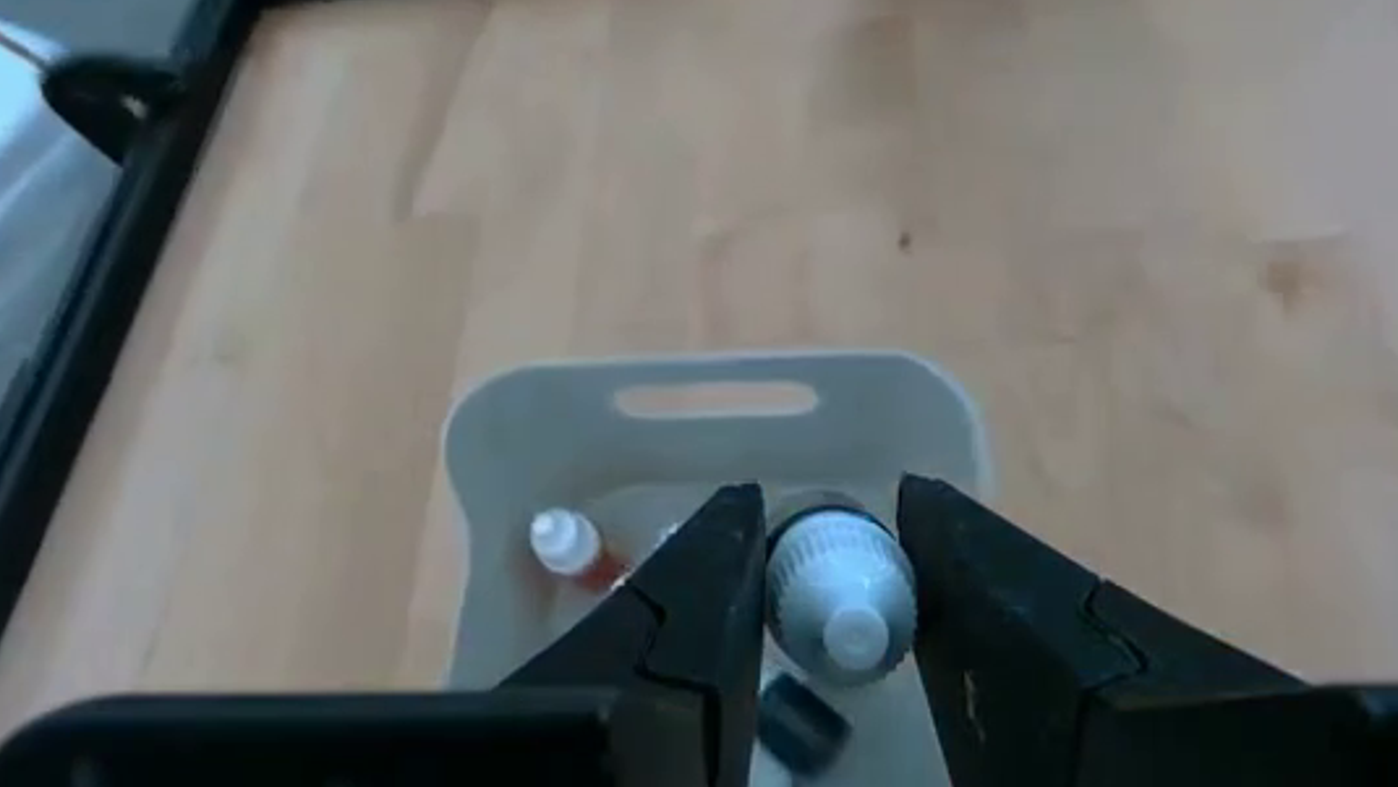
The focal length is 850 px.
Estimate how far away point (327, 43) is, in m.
0.421
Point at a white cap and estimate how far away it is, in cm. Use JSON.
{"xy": [563, 532], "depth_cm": 23.6}
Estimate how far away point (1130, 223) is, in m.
0.297
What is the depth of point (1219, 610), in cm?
23.6
